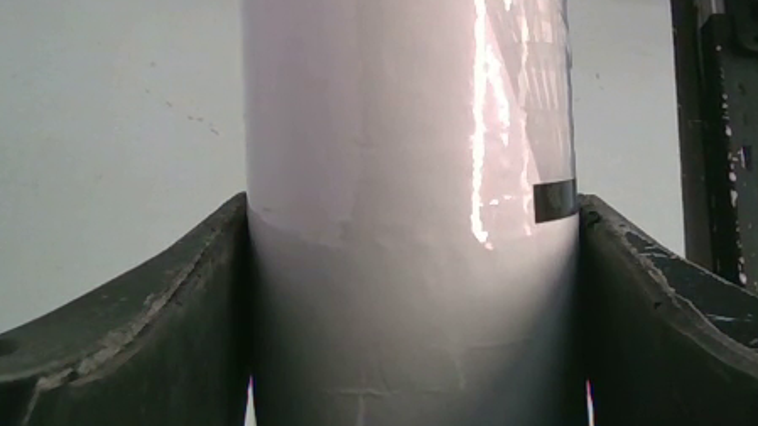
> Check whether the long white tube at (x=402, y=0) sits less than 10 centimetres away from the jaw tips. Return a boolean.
True
